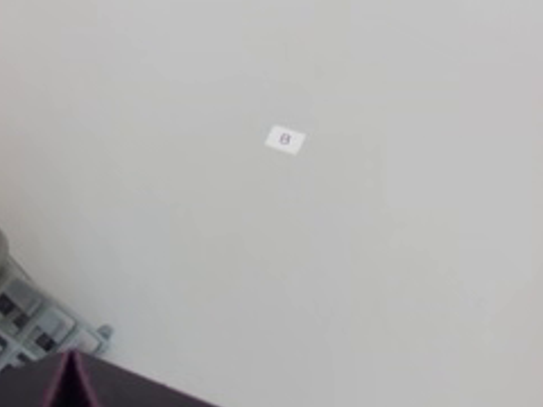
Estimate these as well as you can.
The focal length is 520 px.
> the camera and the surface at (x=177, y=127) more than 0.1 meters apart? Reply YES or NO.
YES
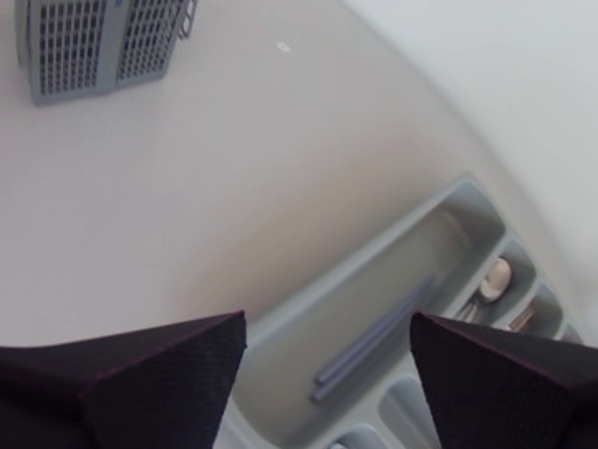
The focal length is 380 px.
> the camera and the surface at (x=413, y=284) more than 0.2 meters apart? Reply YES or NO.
YES
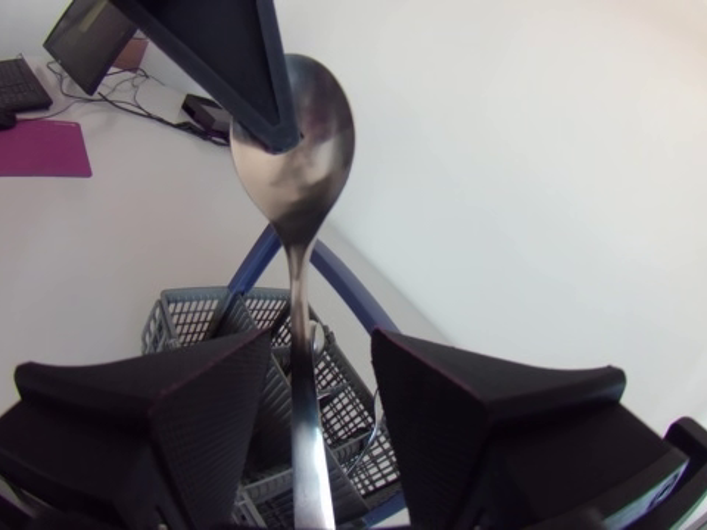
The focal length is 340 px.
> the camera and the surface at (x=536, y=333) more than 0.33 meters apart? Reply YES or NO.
YES
